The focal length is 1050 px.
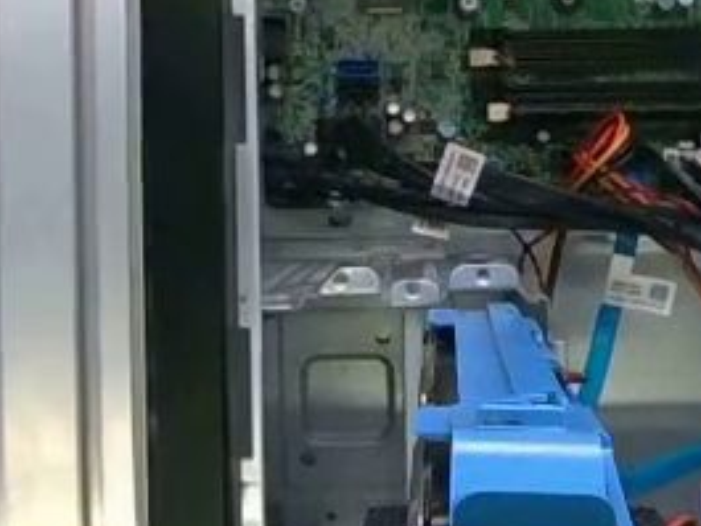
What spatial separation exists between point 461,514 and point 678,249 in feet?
0.895

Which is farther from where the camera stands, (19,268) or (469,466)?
(19,268)

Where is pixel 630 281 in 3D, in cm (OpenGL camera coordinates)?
(9.8, -0.6, -36.4)

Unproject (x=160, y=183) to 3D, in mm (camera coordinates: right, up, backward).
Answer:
(-45, 19, -253)

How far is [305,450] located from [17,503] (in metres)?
0.119

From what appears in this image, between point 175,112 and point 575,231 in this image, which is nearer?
point 175,112

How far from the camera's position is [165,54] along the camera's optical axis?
0.822 ft

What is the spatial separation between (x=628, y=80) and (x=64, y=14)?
22.7cm

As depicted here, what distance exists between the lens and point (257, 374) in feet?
0.868

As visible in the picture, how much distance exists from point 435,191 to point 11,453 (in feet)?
0.720

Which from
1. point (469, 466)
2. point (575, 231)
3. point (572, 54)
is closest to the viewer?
point (469, 466)

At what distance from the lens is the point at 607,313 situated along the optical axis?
1.207 ft

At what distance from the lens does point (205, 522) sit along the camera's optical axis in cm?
26.0

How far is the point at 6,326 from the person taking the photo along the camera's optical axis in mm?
441

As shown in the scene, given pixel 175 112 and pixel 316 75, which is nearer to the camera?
pixel 175 112

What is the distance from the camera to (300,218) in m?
0.418

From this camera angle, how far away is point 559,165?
0.394 metres

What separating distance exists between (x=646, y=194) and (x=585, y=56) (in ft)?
0.228

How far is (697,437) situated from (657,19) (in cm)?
16.9

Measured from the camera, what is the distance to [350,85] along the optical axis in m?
0.400

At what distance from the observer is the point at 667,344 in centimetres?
42.2

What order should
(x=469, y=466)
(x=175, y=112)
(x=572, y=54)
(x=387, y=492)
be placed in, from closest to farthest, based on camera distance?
(x=469, y=466), (x=175, y=112), (x=572, y=54), (x=387, y=492)

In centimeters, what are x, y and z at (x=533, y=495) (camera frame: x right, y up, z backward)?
(2.0, -2.5, -11.8)
